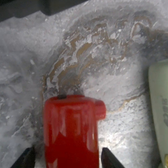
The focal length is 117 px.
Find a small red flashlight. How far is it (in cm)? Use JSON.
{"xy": [71, 135], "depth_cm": 6.7}
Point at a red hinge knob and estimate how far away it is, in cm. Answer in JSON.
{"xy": [99, 111], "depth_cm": 7.3}
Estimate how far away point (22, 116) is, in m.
0.10
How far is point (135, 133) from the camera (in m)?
0.11
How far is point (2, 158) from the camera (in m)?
0.10
